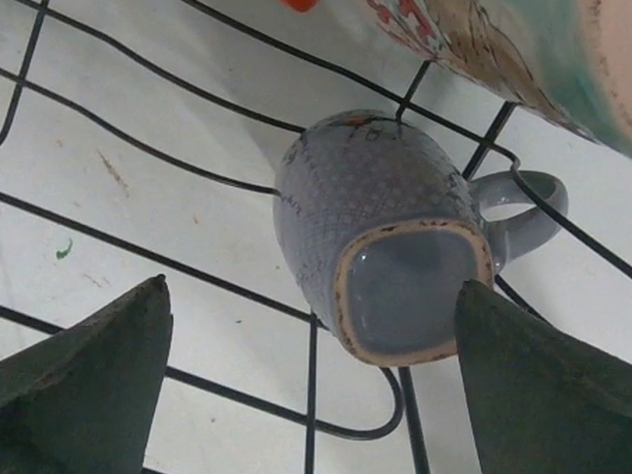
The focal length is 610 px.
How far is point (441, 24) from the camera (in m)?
0.125
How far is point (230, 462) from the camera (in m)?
0.331
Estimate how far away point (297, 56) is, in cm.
24.0
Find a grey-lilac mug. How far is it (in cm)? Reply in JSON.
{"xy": [385, 232], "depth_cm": 15.0}
